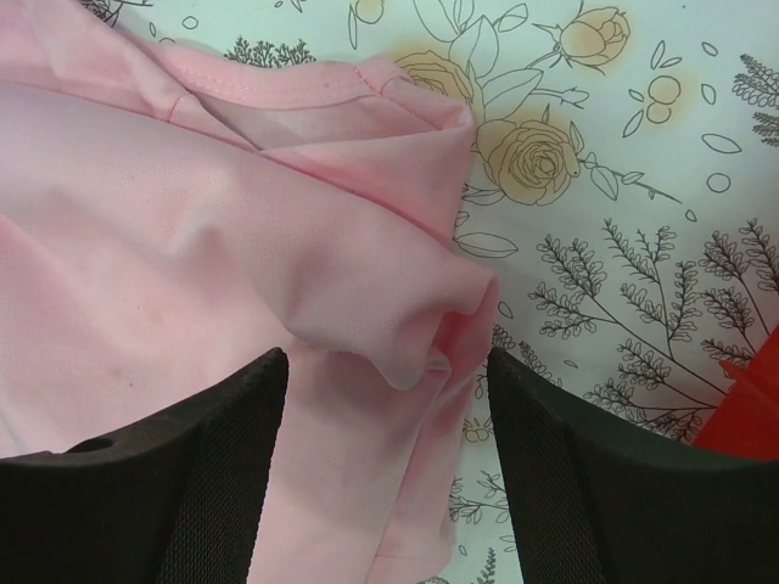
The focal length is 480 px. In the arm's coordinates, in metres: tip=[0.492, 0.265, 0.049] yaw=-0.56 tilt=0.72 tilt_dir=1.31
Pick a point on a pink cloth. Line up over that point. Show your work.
Pink cloth: at (207, 212)
Going straight down, the gripper lands at: (385, 358)
Error right in the picture ≈ -0.049 m
Error up in the picture ≈ 0.046 m
Picture right, in the arm's axes = (cos(yaw), sin(yaw)) = (cos(-0.56), sin(-0.56)) = (0.847, -0.531)
Picture up, in the arm's axes = (-sin(yaw), cos(yaw)) = (0.531, 0.847)
Move = error right · picture right + error up · picture up = -0.049 · (0.847, -0.531) + 0.046 · (0.531, 0.847) = (-0.017, 0.065) m
Target = tip + move = (0.492, 0.265) + (-0.017, 0.065) = (0.475, 0.330) m
Length of the move = √((-0.017)² + 0.065²) = 0.067 m
Lined up before moving (within 0.02 m)? 0.067 ≥ 0.02, so no
